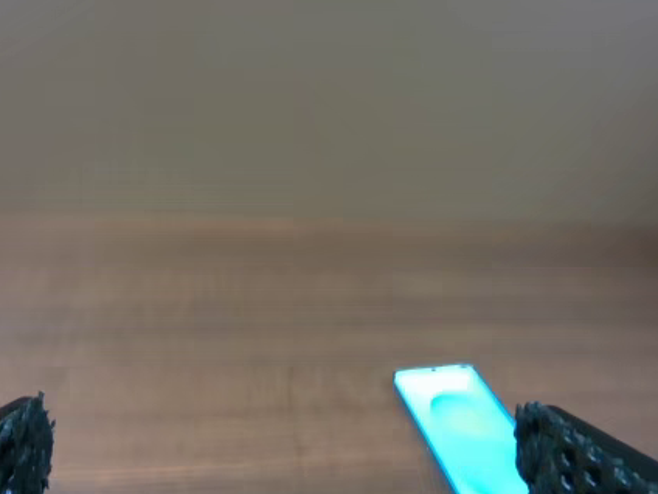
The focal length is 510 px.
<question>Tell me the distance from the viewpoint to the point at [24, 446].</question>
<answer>3.3 in.</answer>
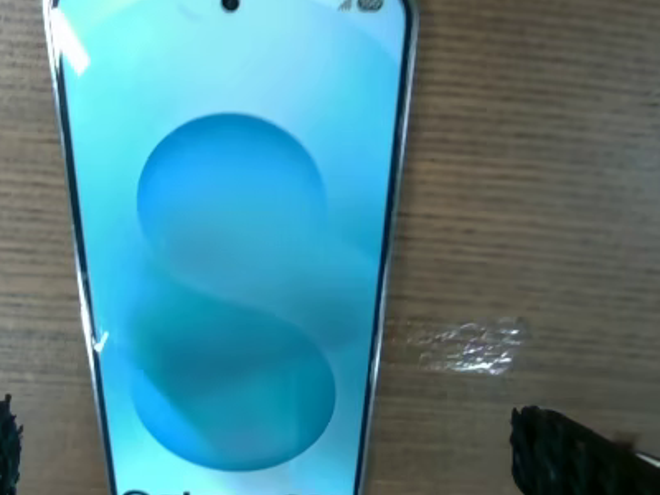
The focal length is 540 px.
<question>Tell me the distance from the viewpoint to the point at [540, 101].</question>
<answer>4.8 in.</answer>
